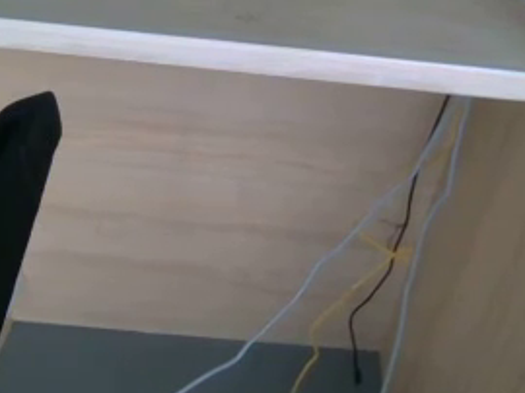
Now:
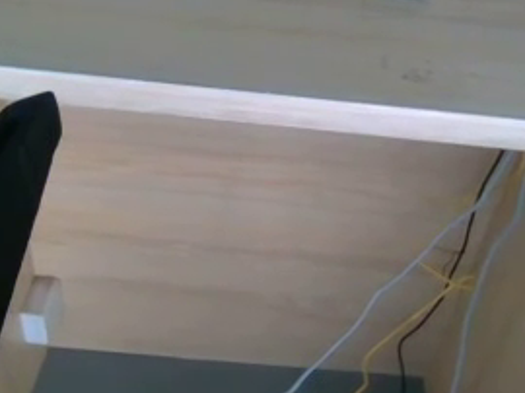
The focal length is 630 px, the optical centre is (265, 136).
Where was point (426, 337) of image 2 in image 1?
[375, 310]
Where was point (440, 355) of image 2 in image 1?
[388, 327]
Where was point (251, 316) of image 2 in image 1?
[206, 289]
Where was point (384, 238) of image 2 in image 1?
[328, 211]
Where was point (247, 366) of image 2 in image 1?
[204, 339]
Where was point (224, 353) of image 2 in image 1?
[183, 326]
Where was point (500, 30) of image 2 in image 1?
out of view
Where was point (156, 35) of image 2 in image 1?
out of view
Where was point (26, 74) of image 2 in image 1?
out of view
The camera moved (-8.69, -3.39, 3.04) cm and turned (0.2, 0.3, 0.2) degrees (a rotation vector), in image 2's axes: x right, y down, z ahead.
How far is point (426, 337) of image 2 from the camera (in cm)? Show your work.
Same point in image 1: (375, 310)
Lens distortion: small
Without the rotation = (375, 310) rotated by (-0.2, -0.3, -0.2) degrees = (372, 312)
Shift in x = 372 - 426 = -54 px
Pixels from centre = 372 - 265 = 107 px
Depth = (focal length * move right - pixels from centre * move ahead) / shift = (630 * (-8.69) - 107 * 3.04) / (-54) = (-5474.7 - 325.28) / (-54) = -5799.98 / (-54) = 107.4 cm
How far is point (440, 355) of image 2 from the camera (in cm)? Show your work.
Same point in image 1: (388, 327)
Lens distortion: small
Without the rotation = (388, 327) rotated by (-0.2, -0.3, -0.2) degrees = (385, 329)
Shift in x = 385 - 440 = -55 px
Pixels from centre = 385 - 265 = 120 px
Depth = (focal length * move right - pixels from centre * move ahead) / shift = (630 * (-8.69) - 120 * 3.04) / (-55) = (-5474.7 - 364.8) / (-55) = -5839.5 / (-55) = 106.2 cm
